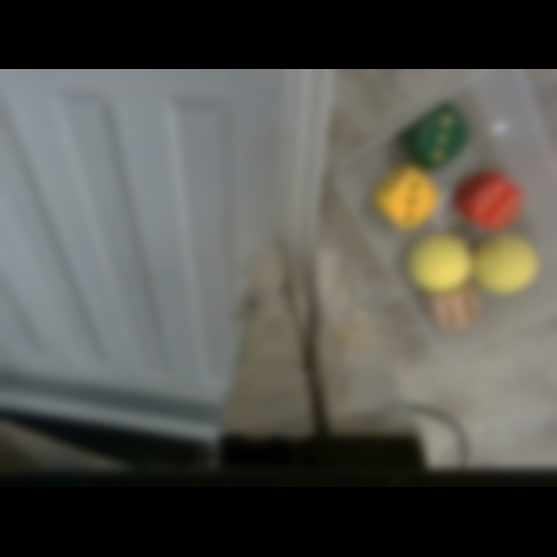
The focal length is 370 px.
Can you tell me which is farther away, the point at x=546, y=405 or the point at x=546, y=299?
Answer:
The point at x=546, y=405.
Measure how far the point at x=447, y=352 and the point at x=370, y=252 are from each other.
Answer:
0.187 m.
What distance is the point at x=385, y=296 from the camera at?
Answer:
0.478 m.
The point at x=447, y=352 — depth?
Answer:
0.511 m.
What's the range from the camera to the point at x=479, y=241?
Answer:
0.449 m.
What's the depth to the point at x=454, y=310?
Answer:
0.434 m.
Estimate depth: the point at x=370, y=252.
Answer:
0.453 m.
